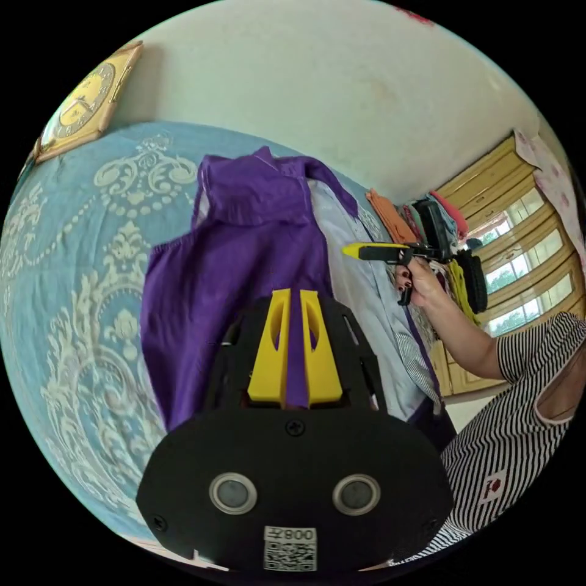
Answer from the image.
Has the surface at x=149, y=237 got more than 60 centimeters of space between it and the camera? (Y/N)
N
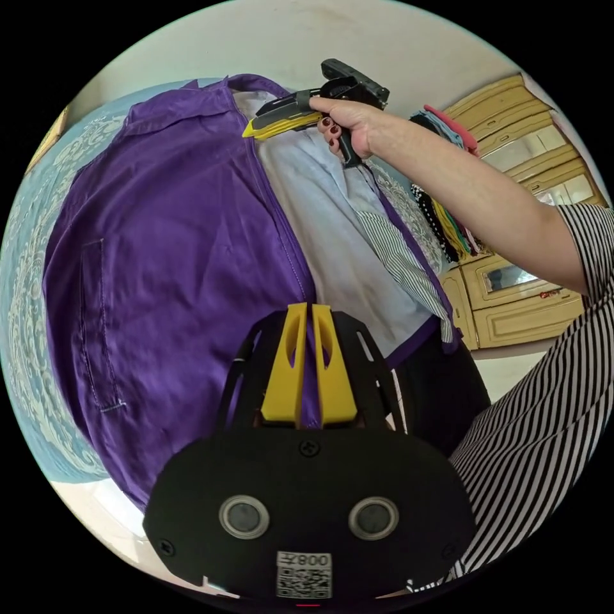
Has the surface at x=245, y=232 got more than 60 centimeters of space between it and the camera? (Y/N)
N
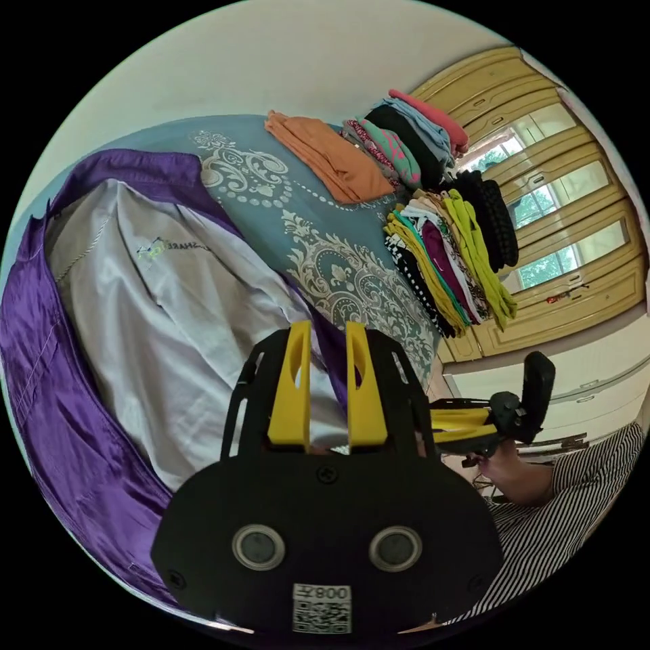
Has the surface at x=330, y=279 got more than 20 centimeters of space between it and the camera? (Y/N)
Y
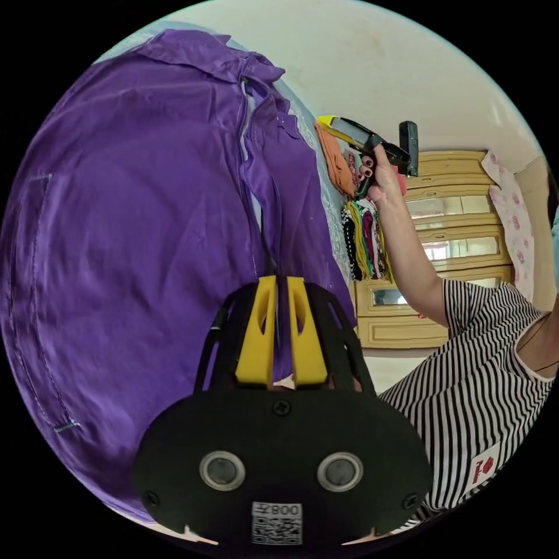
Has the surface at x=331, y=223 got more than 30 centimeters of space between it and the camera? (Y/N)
Y
